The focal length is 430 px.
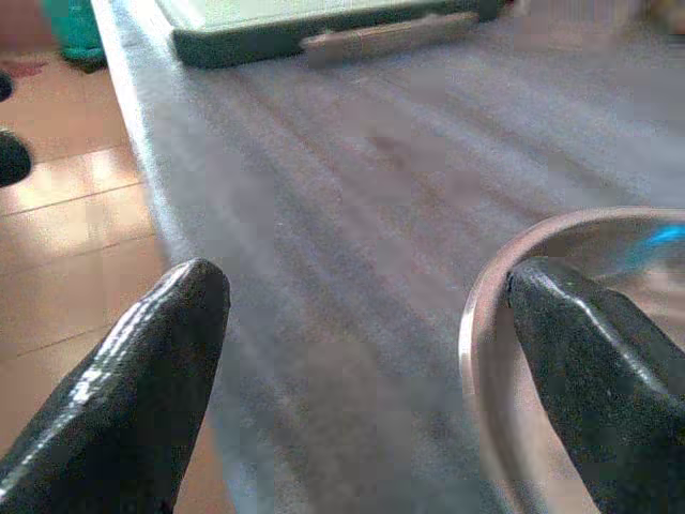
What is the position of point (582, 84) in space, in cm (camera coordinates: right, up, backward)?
(15.3, 10.7, -26.9)

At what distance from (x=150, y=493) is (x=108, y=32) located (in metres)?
0.357

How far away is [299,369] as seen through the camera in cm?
12.2

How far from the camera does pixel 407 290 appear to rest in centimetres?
14.3

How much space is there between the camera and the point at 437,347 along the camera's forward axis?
0.414ft

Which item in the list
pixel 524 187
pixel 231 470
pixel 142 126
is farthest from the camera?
pixel 142 126

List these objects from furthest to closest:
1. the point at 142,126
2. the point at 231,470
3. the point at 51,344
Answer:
the point at 51,344
the point at 142,126
the point at 231,470

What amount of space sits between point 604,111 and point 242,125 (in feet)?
0.666

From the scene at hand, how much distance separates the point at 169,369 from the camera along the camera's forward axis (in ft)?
0.228

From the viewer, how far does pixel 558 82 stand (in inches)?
10.64

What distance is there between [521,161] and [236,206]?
134mm

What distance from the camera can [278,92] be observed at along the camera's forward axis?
0.253m

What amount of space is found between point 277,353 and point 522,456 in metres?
0.069

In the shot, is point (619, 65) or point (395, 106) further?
point (619, 65)

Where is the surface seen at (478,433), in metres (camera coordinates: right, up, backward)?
(0.035, -0.045, -0.107)

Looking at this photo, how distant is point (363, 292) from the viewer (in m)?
0.143

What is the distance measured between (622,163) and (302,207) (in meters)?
0.155

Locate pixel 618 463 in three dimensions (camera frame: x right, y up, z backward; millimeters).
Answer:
(43, -33, -66)

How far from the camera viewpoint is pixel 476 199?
0.593 ft

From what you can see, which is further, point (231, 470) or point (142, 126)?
point (142, 126)

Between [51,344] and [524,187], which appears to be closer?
[524,187]

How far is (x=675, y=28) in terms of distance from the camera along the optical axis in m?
0.326

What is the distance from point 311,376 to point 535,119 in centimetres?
19.5
